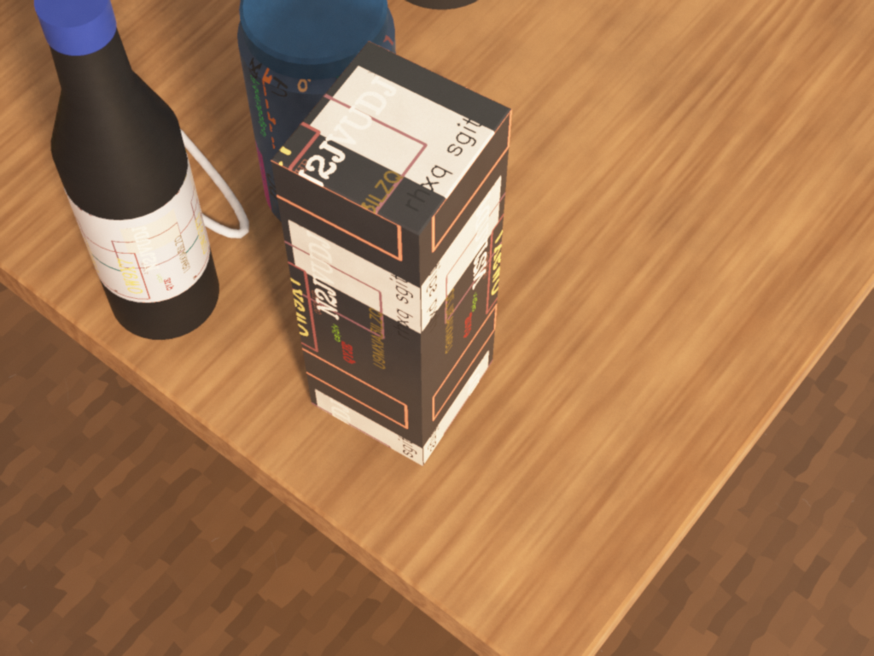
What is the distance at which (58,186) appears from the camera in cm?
81.4

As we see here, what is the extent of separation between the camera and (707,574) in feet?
5.19

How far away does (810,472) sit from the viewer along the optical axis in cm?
164.2

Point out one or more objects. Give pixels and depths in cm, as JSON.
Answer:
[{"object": "box", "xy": [395, 245], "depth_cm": 55.8}]

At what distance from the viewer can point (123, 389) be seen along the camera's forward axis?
1.69 metres

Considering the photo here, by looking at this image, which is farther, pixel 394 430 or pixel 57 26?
pixel 394 430

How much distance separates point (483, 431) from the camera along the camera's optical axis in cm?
73.8

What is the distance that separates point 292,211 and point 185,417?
0.21 metres

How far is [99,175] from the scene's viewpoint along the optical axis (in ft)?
2.10

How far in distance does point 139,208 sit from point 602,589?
0.29m

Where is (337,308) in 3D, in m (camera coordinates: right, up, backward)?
(-0.044, 0.009, -0.634)

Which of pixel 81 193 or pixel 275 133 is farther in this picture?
pixel 275 133

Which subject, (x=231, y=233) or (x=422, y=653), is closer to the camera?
(x=231, y=233)

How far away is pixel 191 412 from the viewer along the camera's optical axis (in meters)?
0.74

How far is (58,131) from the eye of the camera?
638mm

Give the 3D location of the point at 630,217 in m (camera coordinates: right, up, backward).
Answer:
(0.109, 0.063, -0.804)

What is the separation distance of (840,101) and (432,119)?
37.2 cm

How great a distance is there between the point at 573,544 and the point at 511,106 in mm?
276
